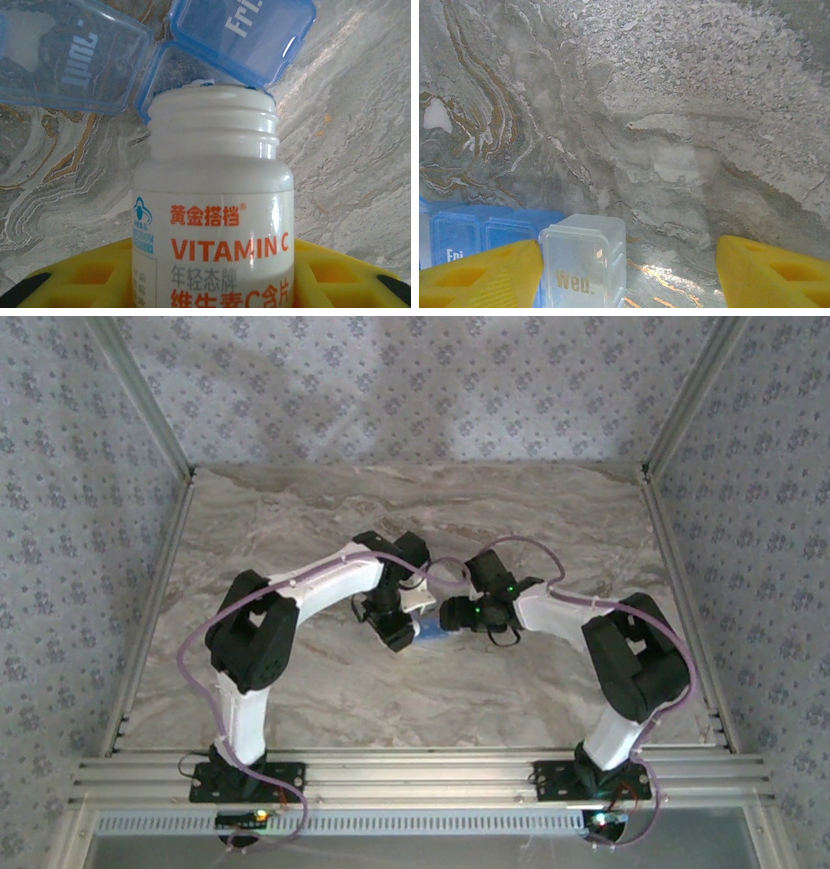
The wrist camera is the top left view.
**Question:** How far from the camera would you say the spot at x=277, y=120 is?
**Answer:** 7.0 centimeters

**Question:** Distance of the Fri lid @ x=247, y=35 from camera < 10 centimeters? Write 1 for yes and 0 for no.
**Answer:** 1

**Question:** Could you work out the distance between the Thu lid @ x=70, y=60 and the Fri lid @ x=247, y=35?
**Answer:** 6.6 centimeters

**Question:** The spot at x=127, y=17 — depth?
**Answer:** 8.9 centimeters

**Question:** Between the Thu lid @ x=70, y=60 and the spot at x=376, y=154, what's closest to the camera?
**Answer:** The Thu lid @ x=70, y=60

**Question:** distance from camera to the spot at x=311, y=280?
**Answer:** 6.1 centimeters

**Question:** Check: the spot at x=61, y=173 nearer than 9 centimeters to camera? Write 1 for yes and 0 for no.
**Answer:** 0

